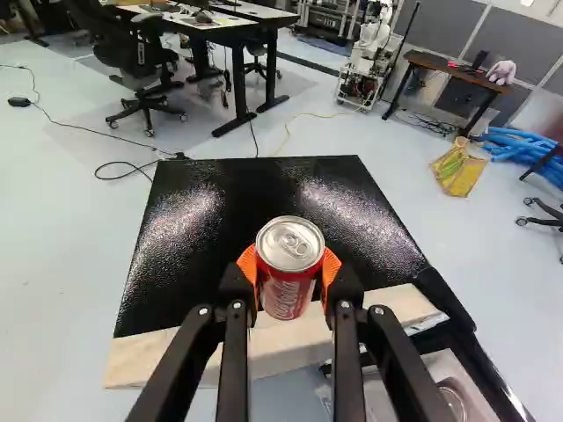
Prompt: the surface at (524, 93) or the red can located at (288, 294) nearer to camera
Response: The red can located at (288, 294).

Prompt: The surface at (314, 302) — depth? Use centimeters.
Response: Estimated at 29.6 cm.

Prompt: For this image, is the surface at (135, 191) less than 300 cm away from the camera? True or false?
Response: true

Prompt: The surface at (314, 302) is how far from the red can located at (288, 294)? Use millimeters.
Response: Roughly 130 mm in a straight line.

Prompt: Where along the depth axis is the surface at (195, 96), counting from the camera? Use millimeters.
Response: About 2397 mm from the camera.

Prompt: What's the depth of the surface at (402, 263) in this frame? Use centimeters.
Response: The surface at (402, 263) sits about 35.8 cm away.

